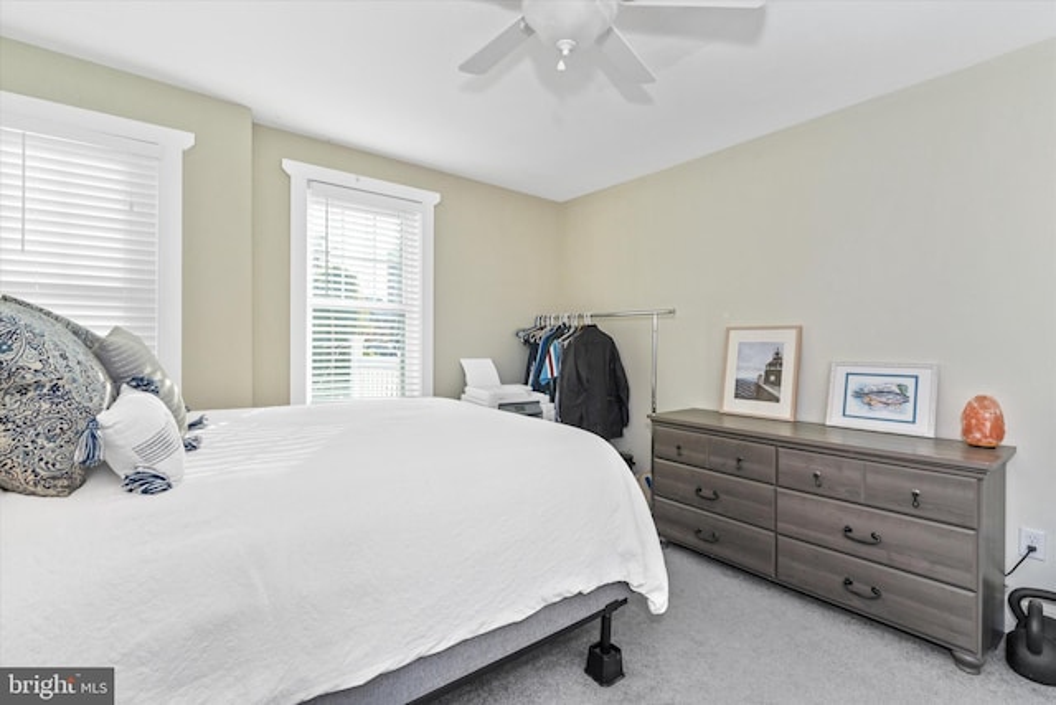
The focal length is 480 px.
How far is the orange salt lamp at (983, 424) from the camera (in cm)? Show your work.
Opposite edges: (983, 394), (983, 448)
Actual size ≈ 23.1 cm
Size in the image = 448 − 394 = 54 px
Distance = focal length × actual size ÷ size in the image = 480 × 23.1 ÷ 54 = 205.3 cm
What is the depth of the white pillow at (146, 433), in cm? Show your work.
Opposite edges: (153, 394), (154, 492)
Actual size ≈ 23.6 cm
Size in the image = √((154 − 153)² + (492 − 394)²) = 98 px
Distance = focal length × actual size ÷ size in the image = 480 × 23.6 ÷ 98 = 115.6 cm
